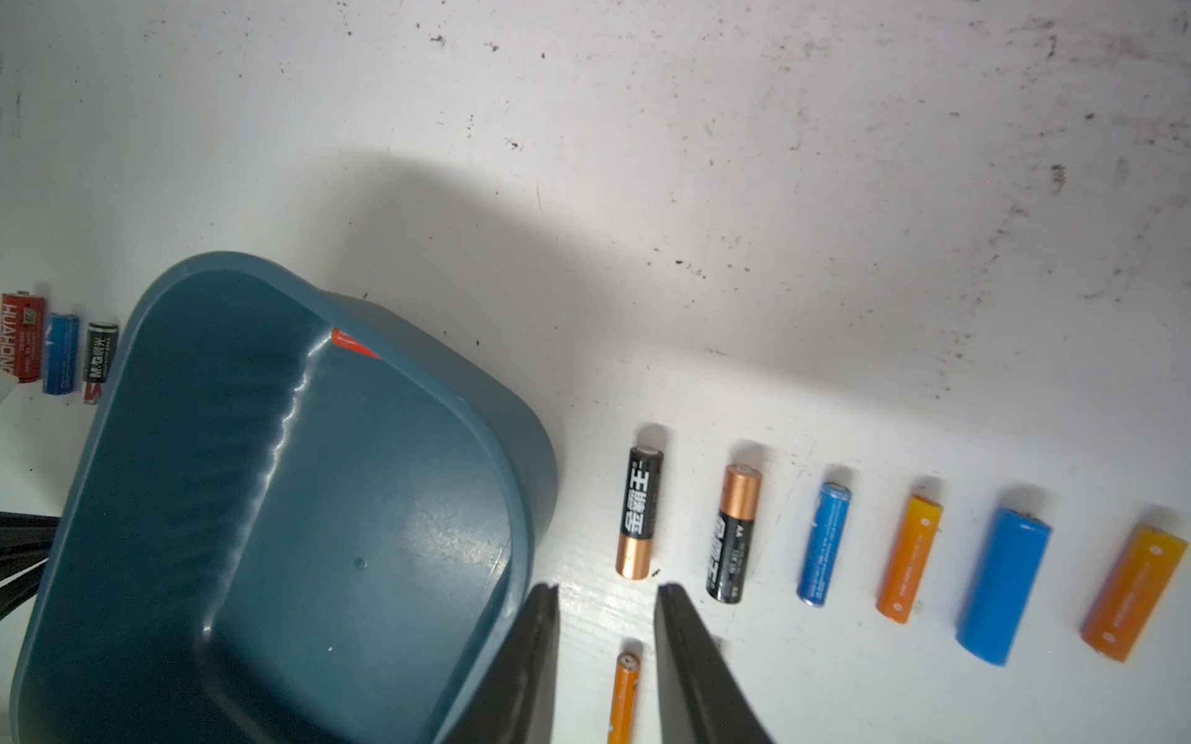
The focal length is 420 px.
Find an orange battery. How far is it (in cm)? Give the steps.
Position in the image: (924, 513)
Edges: (890, 618), (927, 499)
Size in the image = sqrt((927 - 890)^2 + (618 - 499)^2) = 125 px
Actual size ≈ 4.3 cm
Depth = focal length * actual size / size in the image = 420 * 4.3 / 125 = 14.4 cm
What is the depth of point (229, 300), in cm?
16.2
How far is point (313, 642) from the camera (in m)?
0.213
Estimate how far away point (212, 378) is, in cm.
18.0
